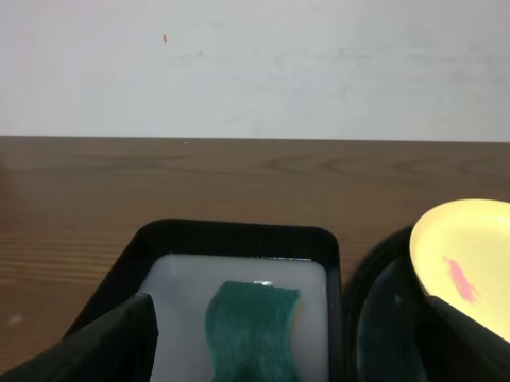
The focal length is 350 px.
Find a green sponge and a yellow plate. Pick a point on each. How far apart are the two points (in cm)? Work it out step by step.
Green sponge: pixel (250, 311), depth ≈ 25.6 cm
Yellow plate: pixel (505, 261), depth ≈ 33.1 cm
Offset across the image ≈ 23.9 cm
Depth offset = 33.1 - 25.6 = 7.5 cm
Total distance = sqrt(offset across the image^2 + depth offset^2) = sqrt(23.9^2 + 7.5^2) = 25.0 cm
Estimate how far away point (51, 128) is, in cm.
61.0
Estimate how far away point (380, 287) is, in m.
0.317
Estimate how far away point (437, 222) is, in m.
0.363
